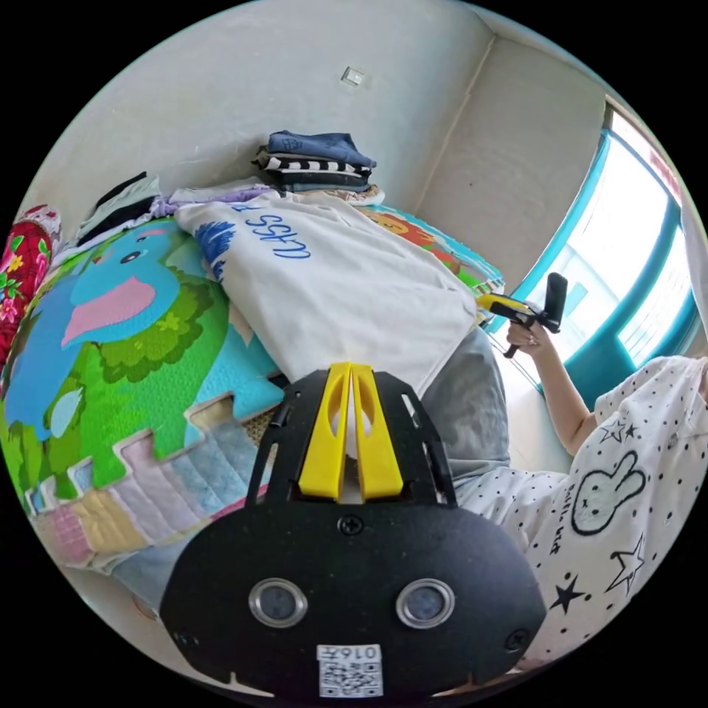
| the point at (420, 238) distance from viewpoint | 654 millimetres |
| the point at (488, 222) distance from viewpoint | 1392 millimetres |
| the point at (371, 443) distance from viewpoint | 74 millimetres |
| the point at (505, 271) distance from viewpoint | 1500 millimetres |
| the point at (237, 216) distance from viewpoint | 264 millimetres |
| the point at (334, 234) distance from viewpoint | 320 millimetres |
